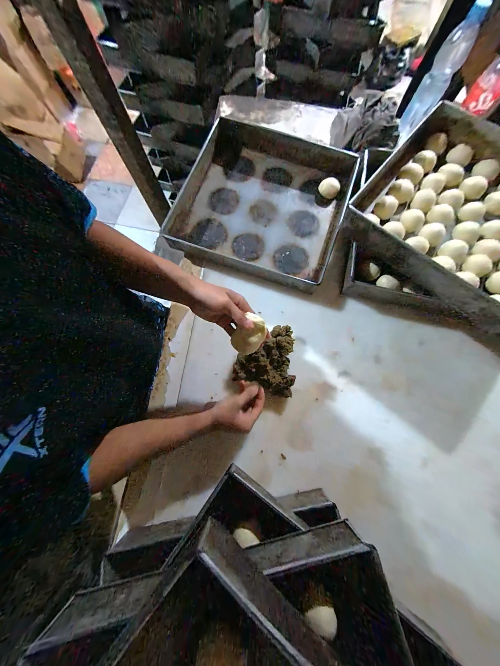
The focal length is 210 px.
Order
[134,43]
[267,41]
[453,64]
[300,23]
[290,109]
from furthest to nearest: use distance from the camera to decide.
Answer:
[267,41]
[300,23]
[134,43]
[290,109]
[453,64]

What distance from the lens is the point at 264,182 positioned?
61.9 cm

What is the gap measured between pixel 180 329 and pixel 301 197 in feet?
1.673

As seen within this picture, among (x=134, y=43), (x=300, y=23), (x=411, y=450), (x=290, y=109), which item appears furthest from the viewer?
(x=300, y=23)

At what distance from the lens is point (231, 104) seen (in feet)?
2.287

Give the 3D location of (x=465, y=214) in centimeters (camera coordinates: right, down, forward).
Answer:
(50.8, -28.0, 49.6)

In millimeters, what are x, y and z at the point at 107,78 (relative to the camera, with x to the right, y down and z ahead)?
(-601, -1078, 889)

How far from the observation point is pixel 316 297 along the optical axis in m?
0.534

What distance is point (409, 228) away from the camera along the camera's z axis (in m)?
0.509

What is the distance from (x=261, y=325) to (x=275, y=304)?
19.0 centimetres

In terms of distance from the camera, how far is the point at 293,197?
1.996 ft

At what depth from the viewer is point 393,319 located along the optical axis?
0.507 m

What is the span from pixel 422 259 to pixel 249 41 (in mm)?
1685

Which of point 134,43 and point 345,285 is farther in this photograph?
point 134,43

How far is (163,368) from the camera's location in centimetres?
50.1

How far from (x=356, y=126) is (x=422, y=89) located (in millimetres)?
208

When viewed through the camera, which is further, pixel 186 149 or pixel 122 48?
pixel 186 149

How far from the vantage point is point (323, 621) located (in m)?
0.260

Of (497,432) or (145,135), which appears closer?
(497,432)

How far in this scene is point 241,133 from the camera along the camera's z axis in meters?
0.607

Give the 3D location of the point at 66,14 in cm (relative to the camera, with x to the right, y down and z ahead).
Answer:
(-65.5, -113.5, 74.8)

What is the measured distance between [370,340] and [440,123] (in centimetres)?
58.9

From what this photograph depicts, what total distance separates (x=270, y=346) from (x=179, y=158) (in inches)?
51.42
